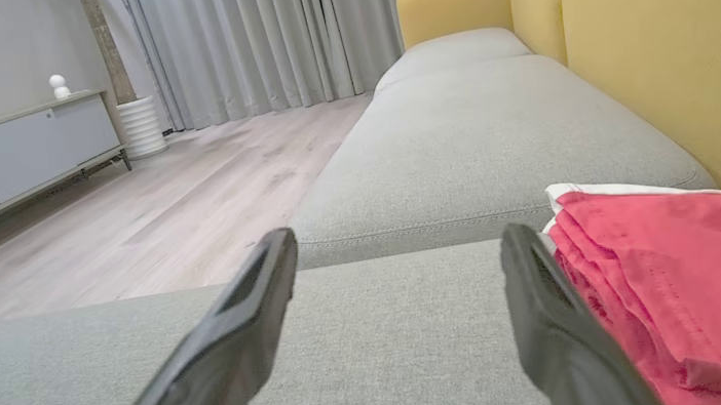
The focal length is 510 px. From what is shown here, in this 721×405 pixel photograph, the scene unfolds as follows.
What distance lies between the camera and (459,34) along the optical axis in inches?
100.83

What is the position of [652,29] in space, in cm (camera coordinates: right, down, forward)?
(44.8, -26.6, 74.4)

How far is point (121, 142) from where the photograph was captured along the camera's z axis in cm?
299.8

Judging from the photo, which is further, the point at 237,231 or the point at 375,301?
the point at 237,231

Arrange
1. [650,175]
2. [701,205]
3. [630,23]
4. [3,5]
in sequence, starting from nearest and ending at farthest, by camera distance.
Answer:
1. [701,205]
2. [650,175]
3. [630,23]
4. [3,5]

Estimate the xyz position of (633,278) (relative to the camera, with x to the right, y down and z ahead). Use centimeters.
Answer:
(11.8, 3.3, 21.1)

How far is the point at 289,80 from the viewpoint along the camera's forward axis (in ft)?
12.362

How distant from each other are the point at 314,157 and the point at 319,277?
6.195ft

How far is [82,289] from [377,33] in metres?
2.644

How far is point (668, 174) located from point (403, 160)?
1.134 feet

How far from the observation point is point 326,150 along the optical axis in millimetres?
2413

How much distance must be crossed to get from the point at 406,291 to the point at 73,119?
277.9 centimetres

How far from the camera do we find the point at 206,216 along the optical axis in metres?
1.919

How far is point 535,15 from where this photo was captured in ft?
5.759

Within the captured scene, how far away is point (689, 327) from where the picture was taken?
0.620ft

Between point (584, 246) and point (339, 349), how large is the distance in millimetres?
167

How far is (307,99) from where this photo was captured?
12.443 feet

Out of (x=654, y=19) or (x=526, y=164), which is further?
(x=654, y=19)

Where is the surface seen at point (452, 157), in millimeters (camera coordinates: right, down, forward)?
(129, -63, 701)

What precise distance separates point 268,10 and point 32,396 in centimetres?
358.5

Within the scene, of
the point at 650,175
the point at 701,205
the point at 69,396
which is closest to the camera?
the point at 701,205

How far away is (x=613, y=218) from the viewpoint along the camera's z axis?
253 millimetres
